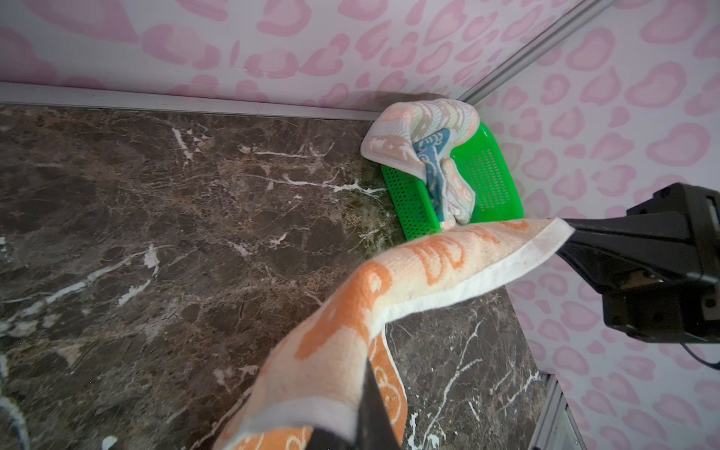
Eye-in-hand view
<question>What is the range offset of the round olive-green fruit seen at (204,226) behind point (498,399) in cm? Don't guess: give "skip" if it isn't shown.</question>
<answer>skip</answer>
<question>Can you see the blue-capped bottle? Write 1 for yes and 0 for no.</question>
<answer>0</answer>
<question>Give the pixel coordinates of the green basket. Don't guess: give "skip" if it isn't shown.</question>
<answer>(487,183)</answer>
